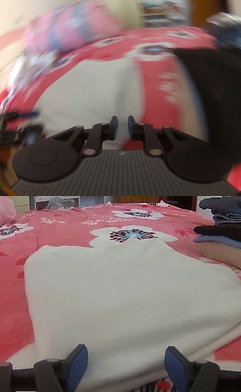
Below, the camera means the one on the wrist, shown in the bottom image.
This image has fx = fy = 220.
Input: Range to the surface at (102, 203)?
Output: Approximately 227.0 cm
Input: What distance is the folded white garment at (133, 291) from the camera at?
Output: Approximately 20.8 cm
Input: Which of these is closer to the viewer: the surface at (132, 197) or the surface at (100, 298)?
Output: The surface at (100, 298)
Input: What's the distance from my viewpoint to the surface at (92, 288)?
Output: Approximately 21.3 cm
Input: Which of these is closer to the viewer: the surface at (41, 199) or the surface at (7, 382)?
Output: The surface at (7, 382)
Input: From where this photo was taken, how far away is the surface at (213, 239)?
Output: Approximately 40.8 cm
Input: Compute the norm of the vector from the folded white garment at (133, 291) to the surface at (41, 199).
Output: Approximately 215.9 cm
